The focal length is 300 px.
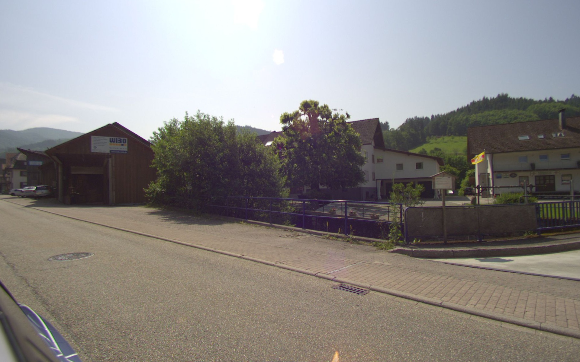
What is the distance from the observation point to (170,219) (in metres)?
15.6

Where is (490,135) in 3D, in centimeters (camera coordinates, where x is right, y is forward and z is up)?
(3154, 4633, 659)

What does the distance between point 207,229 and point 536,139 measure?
49374mm

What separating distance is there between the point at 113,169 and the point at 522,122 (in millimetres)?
56656

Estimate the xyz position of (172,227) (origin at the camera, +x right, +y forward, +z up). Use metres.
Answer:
(-4.57, 12.15, -1.84)

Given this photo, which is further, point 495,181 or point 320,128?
point 495,181

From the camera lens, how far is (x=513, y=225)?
26.3 ft

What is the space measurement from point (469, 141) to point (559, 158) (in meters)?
10.8

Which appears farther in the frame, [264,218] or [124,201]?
[124,201]

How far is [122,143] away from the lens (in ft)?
98.1

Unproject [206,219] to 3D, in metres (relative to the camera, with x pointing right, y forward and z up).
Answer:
(-3.96, 15.18, -1.95)

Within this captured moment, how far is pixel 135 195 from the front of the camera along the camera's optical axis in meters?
30.3

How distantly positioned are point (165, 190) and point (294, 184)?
1269 centimetres

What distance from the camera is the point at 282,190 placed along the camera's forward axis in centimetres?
1869

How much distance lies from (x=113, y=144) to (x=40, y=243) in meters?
24.2

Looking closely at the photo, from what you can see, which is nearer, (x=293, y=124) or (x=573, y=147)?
(x=293, y=124)

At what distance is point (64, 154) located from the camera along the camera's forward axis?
27.4 metres

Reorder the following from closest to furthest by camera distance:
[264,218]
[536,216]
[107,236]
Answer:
[536,216] < [107,236] < [264,218]

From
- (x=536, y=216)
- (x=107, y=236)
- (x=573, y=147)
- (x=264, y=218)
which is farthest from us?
(x=573, y=147)

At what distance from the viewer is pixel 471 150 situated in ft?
147

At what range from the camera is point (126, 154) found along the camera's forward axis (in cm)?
3001

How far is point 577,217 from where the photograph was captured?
8.86 m

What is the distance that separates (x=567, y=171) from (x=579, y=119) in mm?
9266
